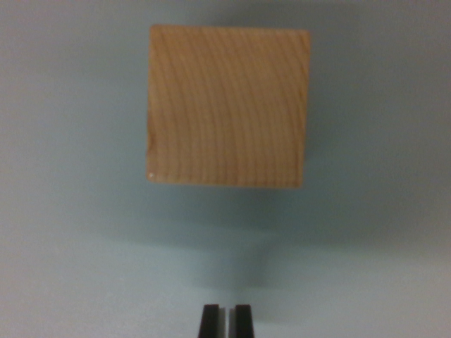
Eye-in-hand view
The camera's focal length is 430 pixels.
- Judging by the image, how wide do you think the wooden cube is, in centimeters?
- Approx. 4.4cm
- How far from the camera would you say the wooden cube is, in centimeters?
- Approx. 11.9cm
